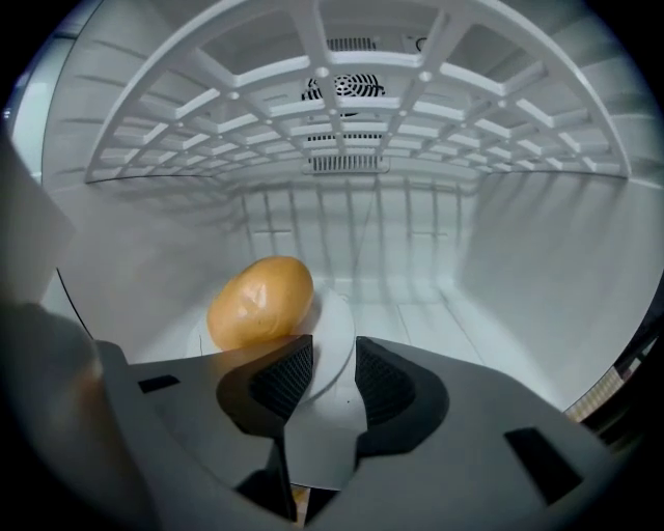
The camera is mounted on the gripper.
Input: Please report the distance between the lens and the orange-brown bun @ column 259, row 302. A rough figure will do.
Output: 0.10 m
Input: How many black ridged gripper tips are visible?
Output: There are two black ridged gripper tips.
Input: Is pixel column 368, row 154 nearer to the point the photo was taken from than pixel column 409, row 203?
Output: yes
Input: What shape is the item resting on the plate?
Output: It is a rounded oval, a bit like an egg.
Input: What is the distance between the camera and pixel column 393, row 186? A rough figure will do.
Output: 0.17 m
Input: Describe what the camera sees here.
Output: The camera looks into a white, box-like compartment that resembles the inside of a small fridge, with a grid-like shelf across the top. A smooth orange-brown item sits on a white round plate at the bottom. A gripper with grey and black jaws reaches in from the near side.
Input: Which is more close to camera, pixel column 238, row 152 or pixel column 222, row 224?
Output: pixel column 238, row 152
